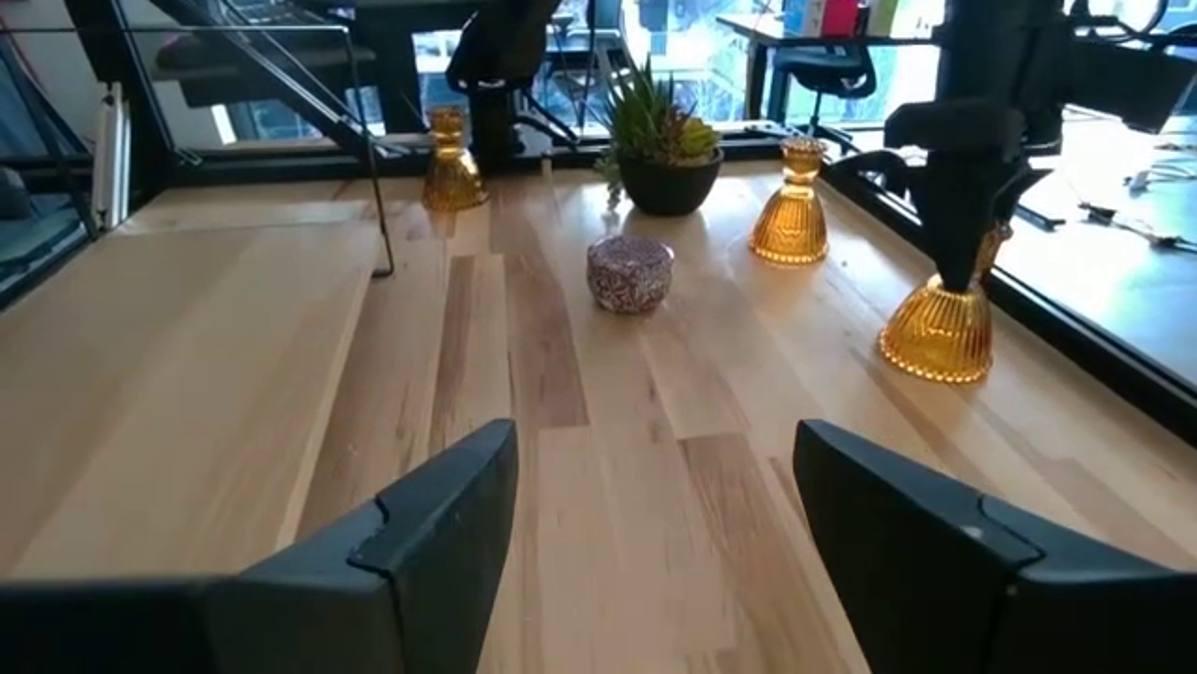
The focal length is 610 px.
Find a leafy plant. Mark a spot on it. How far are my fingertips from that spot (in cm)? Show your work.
Where the fingertips would meet: at (668, 440), depth ≈ 10.9 cm
Leafy plant: at (659, 131), depth ≈ 55.4 cm
Forward = object depth - fingertip depth = 55.4 - 10.9 = 44.5 cm
Right of the fingertips ≈ 3.4 cm
Down from the fingertips ≈ -20.7 cm
Total distance = √(forward² + right² + down²) = √(44.5² + 3.4² + (-20.7)²) = 49.2 cm
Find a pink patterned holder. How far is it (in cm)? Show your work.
Pixel: (629, 261)
Edge pixels: (588, 274), (670, 274)
Apparent size = 670 - 588 = 82 px
Actual size ≈ 5.9 cm
Distance from the camera = focal length · actual size / apparent size = 610 · 5.9 / 82 = 43.9 cm
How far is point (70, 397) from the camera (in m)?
0.284
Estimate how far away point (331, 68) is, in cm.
101.2
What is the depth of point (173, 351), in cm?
31.7
